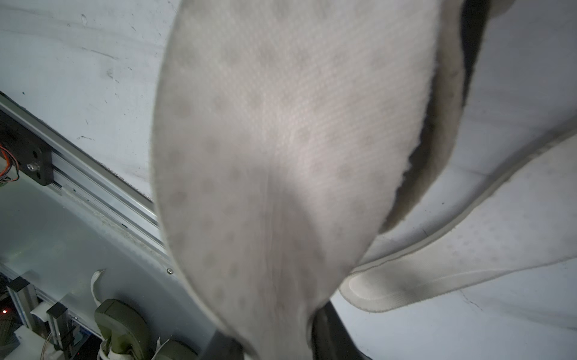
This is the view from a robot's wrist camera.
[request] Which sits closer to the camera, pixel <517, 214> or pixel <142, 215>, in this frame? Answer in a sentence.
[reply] Between pixel <517, 214> and pixel <142, 215>, the one that comes first in depth is pixel <517, 214>.
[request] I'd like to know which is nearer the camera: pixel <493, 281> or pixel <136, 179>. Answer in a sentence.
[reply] Measured from the camera, the closer of pixel <493, 281> and pixel <136, 179> is pixel <493, 281>.
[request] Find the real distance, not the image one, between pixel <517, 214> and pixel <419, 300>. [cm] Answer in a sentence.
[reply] Measured in 3D, the distance from pixel <517, 214> to pixel <419, 300> is 9.4 centimeters.
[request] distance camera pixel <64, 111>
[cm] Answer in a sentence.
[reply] From where the picture was taken, pixel <64, 111> is about 21.5 centimeters away.
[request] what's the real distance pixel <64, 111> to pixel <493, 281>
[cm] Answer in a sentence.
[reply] The 3D distance between pixel <64, 111> and pixel <493, 281> comes to 43.1 centimeters.
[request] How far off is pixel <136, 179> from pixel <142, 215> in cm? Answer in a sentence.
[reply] Between pixel <142, 215> and pixel <136, 179>, the distance is 5.0 centimeters.
